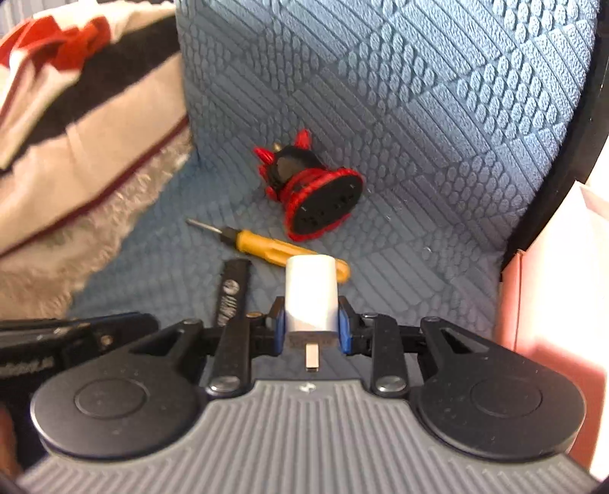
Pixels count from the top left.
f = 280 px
I want to know how far the point at (442, 49) is from the camera. Tell me briefly. -> About 5.8 in from the camera.
Determine whether the point at (288, 263) is positioned farther from the camera than the point at (165, 116). Answer yes or no. -> No
The point at (140, 433) and the white charger plug at (311, 296): how much farther off is the second one? Answer in a sentence. -> The white charger plug at (311, 296) is farther by 3.4 in.
Estimate depth: the point at (485, 444). Answer in a sentence. -> That's 1.3 in.
What is the depth value of the point at (313, 247)? Tell me briefly. -> Roughly 9.9 in.
